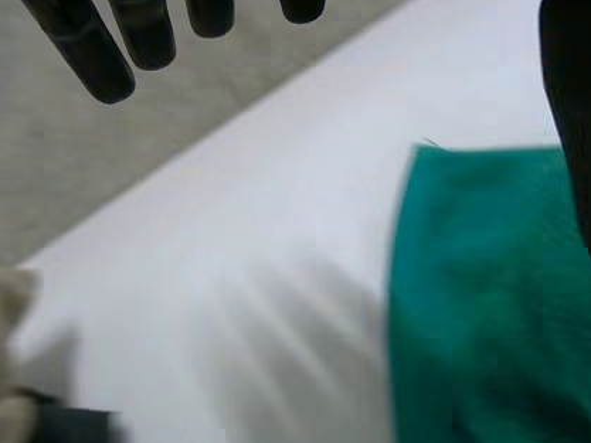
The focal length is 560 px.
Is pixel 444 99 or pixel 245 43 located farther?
pixel 245 43

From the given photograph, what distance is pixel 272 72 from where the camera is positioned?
66.0 centimetres

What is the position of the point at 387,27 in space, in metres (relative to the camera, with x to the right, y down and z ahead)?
(0.110, -0.231, 0.661)

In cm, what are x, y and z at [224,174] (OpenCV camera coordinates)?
(-6.5, -4.3, 51.9)

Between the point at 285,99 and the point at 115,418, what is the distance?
15.93 inches

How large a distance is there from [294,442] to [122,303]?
22.1 centimetres

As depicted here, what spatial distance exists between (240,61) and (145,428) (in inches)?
17.88

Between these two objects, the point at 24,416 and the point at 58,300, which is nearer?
the point at 24,416

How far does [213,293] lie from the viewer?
36.4cm

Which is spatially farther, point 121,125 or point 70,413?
point 121,125

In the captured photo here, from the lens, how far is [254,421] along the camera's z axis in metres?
0.260

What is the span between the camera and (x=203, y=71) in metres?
0.627

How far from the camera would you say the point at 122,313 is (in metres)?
0.404

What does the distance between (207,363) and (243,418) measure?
0.054 m

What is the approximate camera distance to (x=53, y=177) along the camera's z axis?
59.7 cm

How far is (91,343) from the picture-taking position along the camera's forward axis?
39.2cm

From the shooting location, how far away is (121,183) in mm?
628

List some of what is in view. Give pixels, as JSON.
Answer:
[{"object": "towel", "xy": [571, 381]}]
